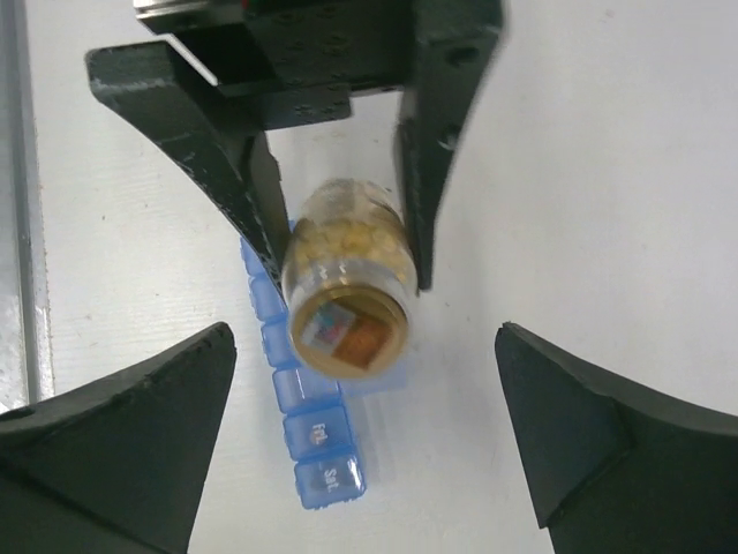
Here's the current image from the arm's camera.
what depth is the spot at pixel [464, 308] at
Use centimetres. 29.8cm
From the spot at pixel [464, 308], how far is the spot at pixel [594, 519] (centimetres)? 21.4cm
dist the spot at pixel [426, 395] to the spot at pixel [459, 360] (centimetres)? 3.1cm
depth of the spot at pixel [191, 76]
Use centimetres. 11.6cm
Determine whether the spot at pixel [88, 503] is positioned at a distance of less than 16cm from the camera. yes
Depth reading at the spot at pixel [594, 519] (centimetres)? 8.7cm
